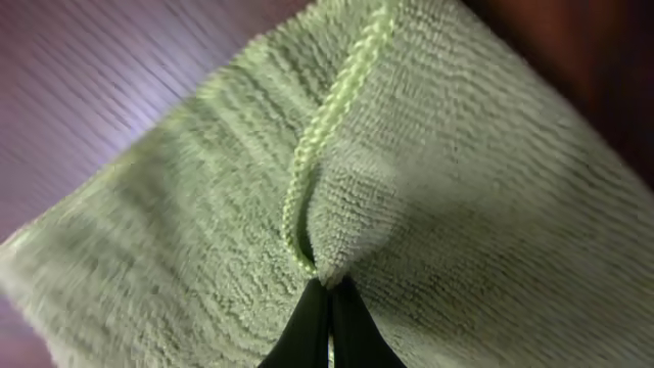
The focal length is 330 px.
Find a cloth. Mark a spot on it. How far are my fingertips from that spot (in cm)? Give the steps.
Where the fingertips would meet: at (323, 304), depth ≈ 9.5 cm
Cloth: at (477, 209), depth ≈ 8.9 cm
Ahead = object depth - fingertip depth = 8.9 - 9.5 = -0.6 cm
Right of the fingertips ≈ 4.2 cm
Down from the fingertips ≈ -2.8 cm
Straight-line distance = √(ahead² + right² + down²) = √((-0.6)² + 4.2² + (-2.8)²) = 5.1 cm
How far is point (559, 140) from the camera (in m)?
0.081
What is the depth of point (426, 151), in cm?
8.5
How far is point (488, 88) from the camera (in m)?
0.079
